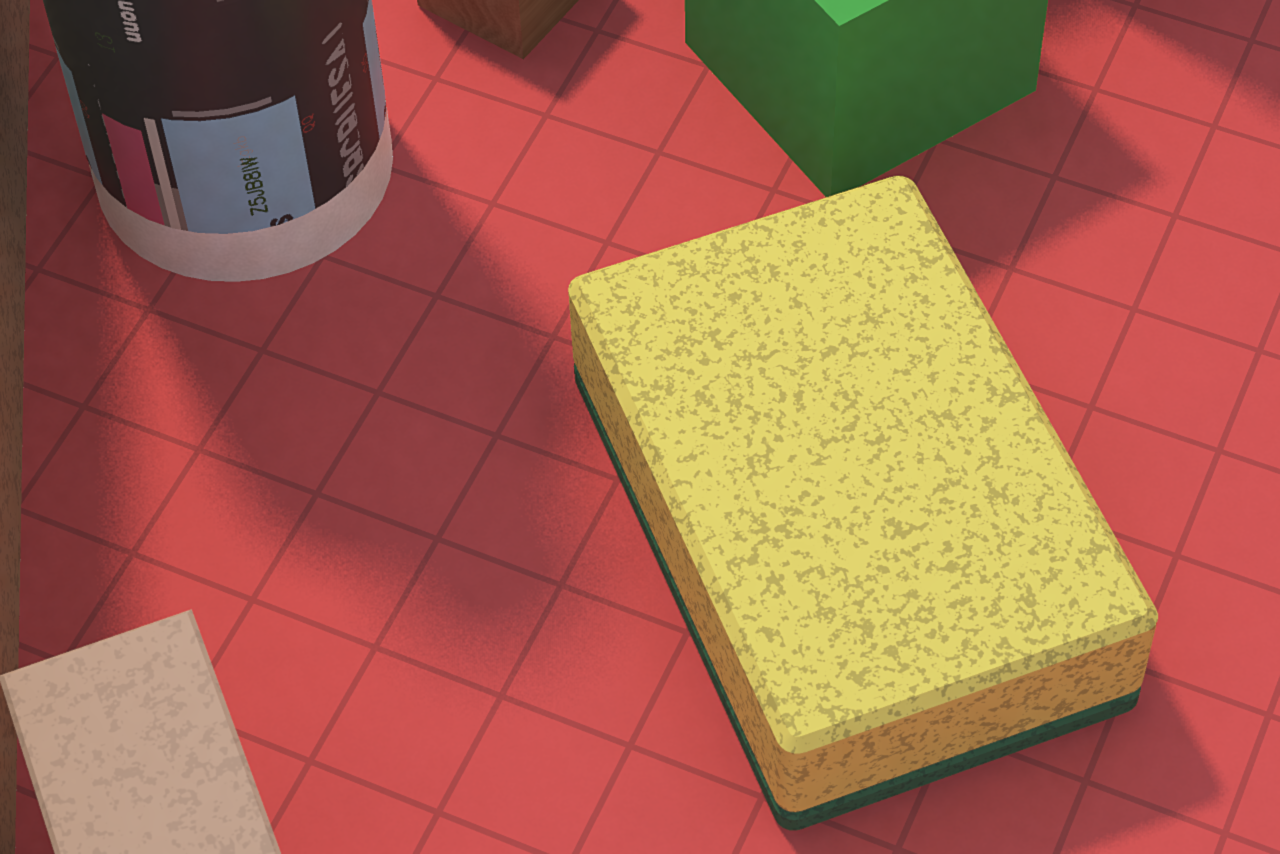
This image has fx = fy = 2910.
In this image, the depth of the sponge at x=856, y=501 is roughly 496 mm.
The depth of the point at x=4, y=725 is 498 mm.
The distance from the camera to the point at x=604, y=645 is 516 mm.
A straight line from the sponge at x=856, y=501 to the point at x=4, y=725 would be 151 mm long.
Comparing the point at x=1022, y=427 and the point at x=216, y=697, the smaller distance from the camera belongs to the point at x=216, y=697.
